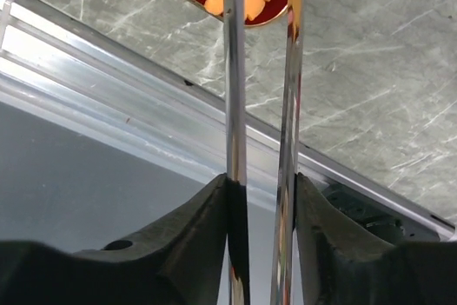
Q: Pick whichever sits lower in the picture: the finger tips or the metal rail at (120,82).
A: The finger tips
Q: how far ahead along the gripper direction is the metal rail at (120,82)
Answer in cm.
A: 11.8
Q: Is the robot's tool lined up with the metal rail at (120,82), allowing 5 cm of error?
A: No
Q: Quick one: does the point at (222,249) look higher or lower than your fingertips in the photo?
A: Lower
